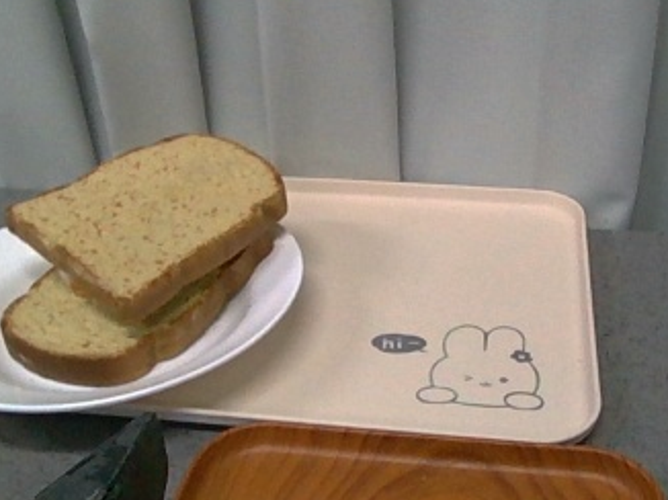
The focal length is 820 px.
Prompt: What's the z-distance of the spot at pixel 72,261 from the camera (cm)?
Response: It's 46.2 centimetres away.

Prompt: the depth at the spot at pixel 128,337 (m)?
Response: It's roughly 0.452 metres from the lens.

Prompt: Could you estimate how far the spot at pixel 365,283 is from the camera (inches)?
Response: Close to 21.5 inches.

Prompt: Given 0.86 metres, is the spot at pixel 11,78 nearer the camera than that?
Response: Yep.

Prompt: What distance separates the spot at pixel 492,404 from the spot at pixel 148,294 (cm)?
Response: roughly 19.5 centimetres

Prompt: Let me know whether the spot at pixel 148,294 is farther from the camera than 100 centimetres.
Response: Nope.

